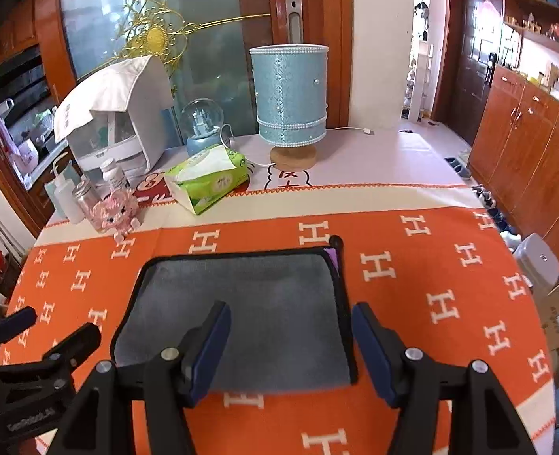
Estimate the real-world distance between the spot at pixel <367, 44> and the spot at pixel <342, 208>. Roughly is fine.
43 centimetres
What's the z-distance of the spot at pixel <342, 208> from the camera? Roughly is fine.
40 centimetres
Say the depth of the spot at pixel <367, 44>. Roughly is fine.
44 centimetres
The spot at pixel <112, 231> is how far from the spot at pixel <362, 90>? Roughly is fine.
67 centimetres
Nearer to camera: the spot at pixel <274, 195>, or the spot at pixel <362, 90>?
the spot at pixel <274, 195>
